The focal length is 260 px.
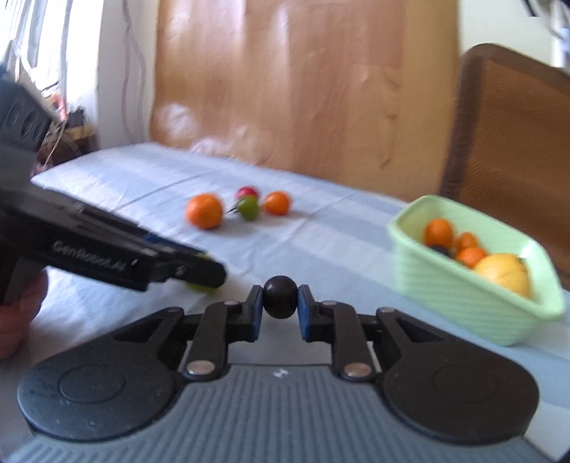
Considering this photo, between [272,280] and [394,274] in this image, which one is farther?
[394,274]

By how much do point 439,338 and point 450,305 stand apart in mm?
134

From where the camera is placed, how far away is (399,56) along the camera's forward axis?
1.057ft

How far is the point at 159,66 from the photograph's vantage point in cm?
61.2

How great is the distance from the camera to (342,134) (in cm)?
43.3

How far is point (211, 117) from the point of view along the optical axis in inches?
22.79

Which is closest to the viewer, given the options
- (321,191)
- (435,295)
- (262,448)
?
(262,448)

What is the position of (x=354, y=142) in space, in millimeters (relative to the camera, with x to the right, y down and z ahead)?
(131, -146, 429)

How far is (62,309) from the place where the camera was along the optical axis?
149 millimetres

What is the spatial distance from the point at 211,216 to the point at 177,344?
19.7 centimetres

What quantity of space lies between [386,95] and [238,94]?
309 mm

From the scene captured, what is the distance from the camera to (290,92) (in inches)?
17.79

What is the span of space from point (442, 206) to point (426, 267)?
159mm

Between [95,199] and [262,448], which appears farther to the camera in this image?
[95,199]

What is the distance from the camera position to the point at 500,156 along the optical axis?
281mm

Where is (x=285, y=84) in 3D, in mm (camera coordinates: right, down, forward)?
(15, -271, 451)

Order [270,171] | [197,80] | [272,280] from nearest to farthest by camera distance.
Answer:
[272,280], [270,171], [197,80]

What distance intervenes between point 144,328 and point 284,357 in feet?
0.327

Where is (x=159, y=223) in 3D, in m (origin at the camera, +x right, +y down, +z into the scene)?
(-0.132, -0.005, 0.275)

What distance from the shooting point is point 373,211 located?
0.368 meters

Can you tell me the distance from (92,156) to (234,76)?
0.397m

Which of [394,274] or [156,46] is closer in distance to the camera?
[394,274]

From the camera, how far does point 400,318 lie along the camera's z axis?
0.078m
